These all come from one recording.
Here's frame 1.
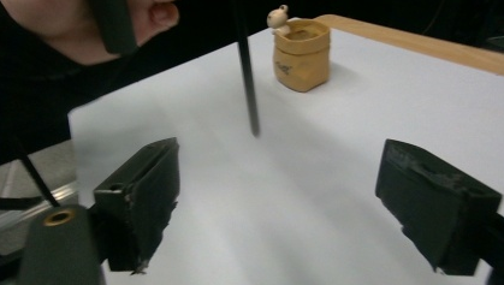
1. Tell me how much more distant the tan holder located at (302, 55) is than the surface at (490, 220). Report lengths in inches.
10.7 inches
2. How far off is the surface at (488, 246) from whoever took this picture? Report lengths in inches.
2.4 inches
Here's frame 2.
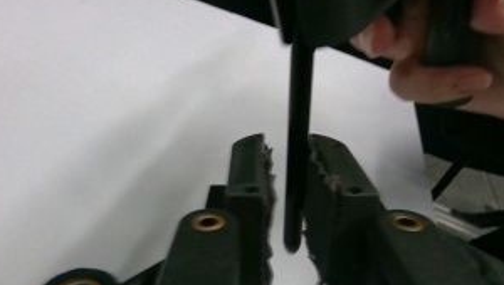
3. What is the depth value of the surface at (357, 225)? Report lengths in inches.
3.0 inches
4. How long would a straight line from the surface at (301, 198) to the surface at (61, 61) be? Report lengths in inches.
11.1 inches
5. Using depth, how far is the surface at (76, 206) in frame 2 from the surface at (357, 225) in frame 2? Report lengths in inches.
6.8 inches
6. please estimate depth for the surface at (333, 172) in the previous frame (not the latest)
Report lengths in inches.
10.3 inches
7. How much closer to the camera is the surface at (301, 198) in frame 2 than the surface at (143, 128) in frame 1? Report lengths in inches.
10.9 inches
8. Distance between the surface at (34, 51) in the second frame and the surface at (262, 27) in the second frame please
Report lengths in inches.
10.8 inches
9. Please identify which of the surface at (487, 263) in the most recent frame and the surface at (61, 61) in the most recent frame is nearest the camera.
the surface at (487, 263) in the most recent frame
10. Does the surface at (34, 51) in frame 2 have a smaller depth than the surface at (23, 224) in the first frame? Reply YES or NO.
YES
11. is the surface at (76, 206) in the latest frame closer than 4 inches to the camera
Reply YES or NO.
NO
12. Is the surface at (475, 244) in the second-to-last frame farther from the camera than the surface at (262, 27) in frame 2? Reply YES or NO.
NO
